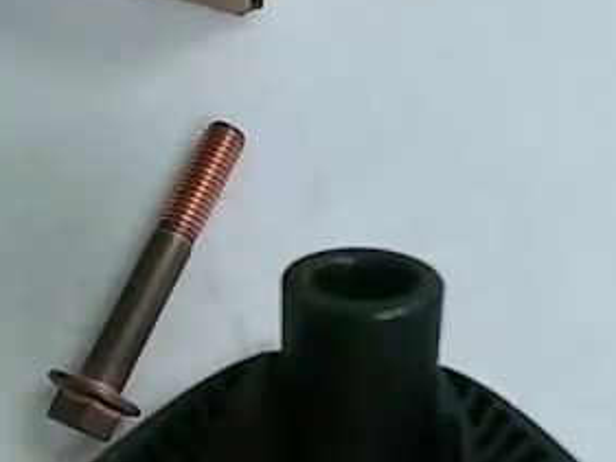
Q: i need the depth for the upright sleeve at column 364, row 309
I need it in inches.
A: 4.7 in, roughly.
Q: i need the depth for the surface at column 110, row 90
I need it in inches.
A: 9.3 in, roughly.
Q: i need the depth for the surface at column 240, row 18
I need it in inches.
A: 9.5 in, roughly.
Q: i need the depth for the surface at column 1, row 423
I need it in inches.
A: 8.6 in, roughly.
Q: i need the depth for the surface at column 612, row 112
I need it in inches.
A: 9.3 in, roughly.
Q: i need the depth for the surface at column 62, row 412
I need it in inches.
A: 8.2 in, roughly.
